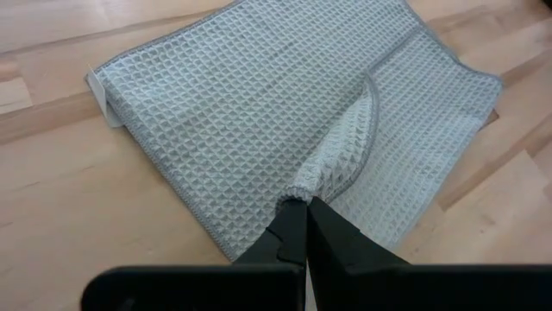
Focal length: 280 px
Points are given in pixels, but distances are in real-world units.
[INFO] Euclidean point (379, 29)–point (316, 13): 7.8 centimeters
[INFO] viewer distance to point (274, 70): 25.7 centimeters
[INFO] measured depth of point (316, 13): 29.8 centimeters
[INFO] point (427, 76) depth estimate: 31.2 centimeters
